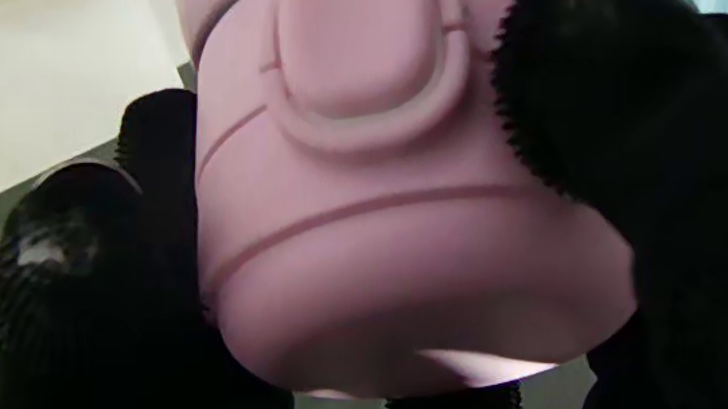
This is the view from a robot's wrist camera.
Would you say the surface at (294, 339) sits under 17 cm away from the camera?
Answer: yes
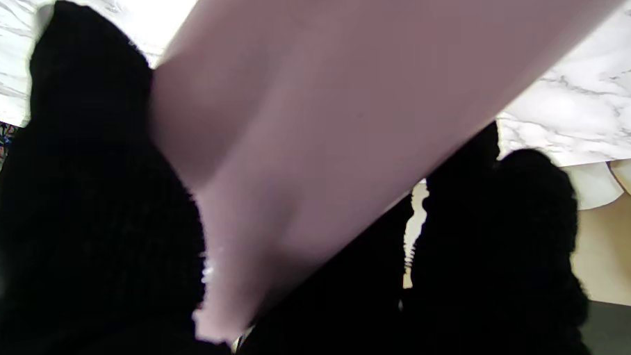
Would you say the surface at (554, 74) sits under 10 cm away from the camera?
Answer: no
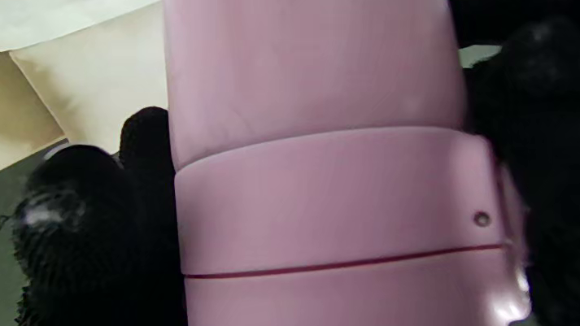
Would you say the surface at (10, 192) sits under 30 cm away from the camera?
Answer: no
